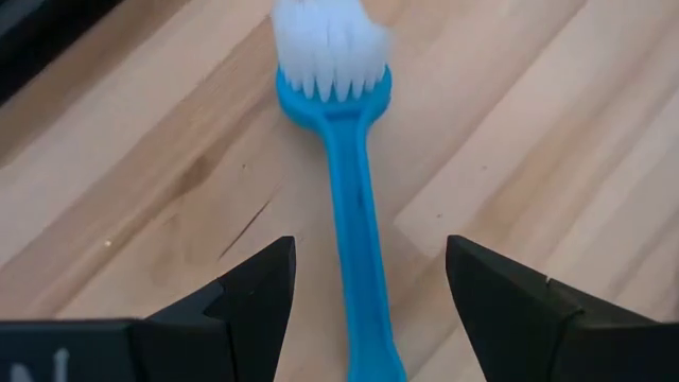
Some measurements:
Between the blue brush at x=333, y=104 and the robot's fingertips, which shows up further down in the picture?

The robot's fingertips are further down in the picture.

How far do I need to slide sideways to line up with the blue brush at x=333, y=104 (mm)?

Best guess: 13 mm left.

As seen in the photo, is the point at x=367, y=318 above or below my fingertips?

In the photo, the point at x=367, y=318 is below the fingertips.

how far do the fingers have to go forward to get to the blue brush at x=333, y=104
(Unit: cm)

Around 1.0 cm forward.

